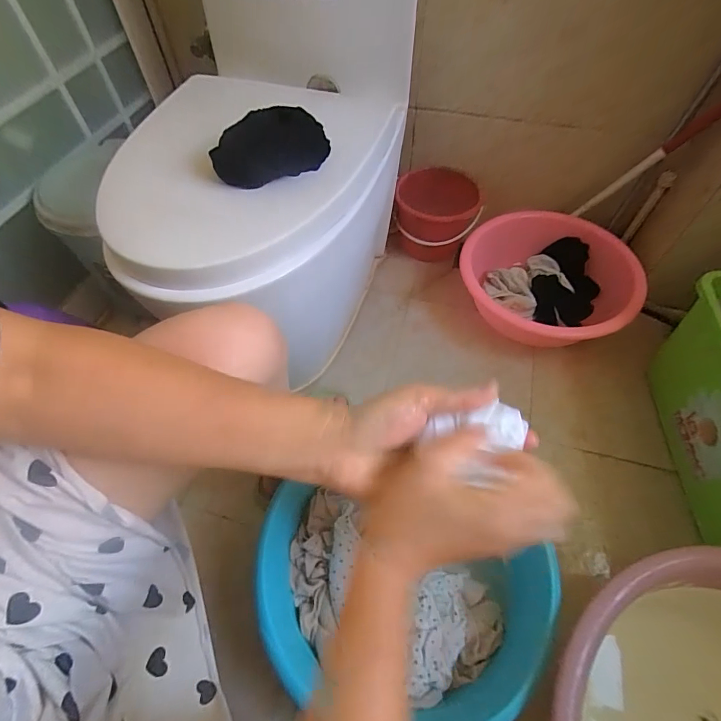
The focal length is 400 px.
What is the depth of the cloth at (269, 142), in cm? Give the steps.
Endpoints: (212, 163), (324, 129)
Real size: about 15.4 cm
Size in the image = sqrt((324 - 212)^2 + (163 - 129)^2) = 117 px
Depth = focal length * real size / size in the image = 400 * 15.4 / 117 = 52.6 cm
